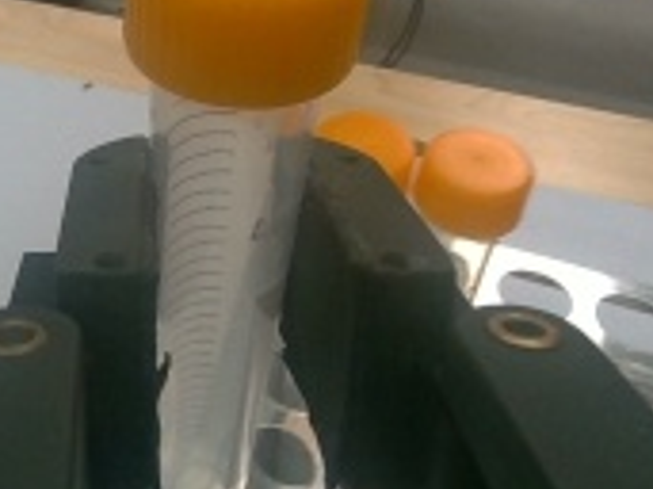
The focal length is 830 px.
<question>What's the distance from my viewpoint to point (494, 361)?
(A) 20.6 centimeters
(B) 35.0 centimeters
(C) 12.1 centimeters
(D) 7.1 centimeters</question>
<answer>(D)</answer>
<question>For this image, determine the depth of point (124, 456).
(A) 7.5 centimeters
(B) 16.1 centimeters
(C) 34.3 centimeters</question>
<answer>(A)</answer>
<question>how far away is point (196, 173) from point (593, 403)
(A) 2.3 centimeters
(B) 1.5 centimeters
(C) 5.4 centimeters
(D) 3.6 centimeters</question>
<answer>(D)</answer>
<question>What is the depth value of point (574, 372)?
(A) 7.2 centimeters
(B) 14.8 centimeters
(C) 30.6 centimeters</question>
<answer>(A)</answer>
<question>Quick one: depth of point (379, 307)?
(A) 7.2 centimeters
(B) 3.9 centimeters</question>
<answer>(A)</answer>
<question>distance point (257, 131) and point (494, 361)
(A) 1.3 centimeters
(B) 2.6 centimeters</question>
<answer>(B)</answer>
